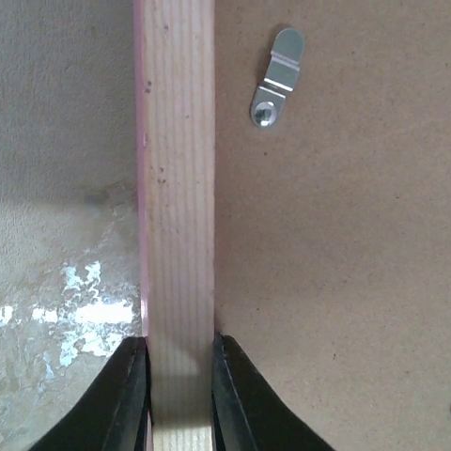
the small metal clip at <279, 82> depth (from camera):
14 centimeters
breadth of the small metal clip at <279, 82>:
1 centimeter
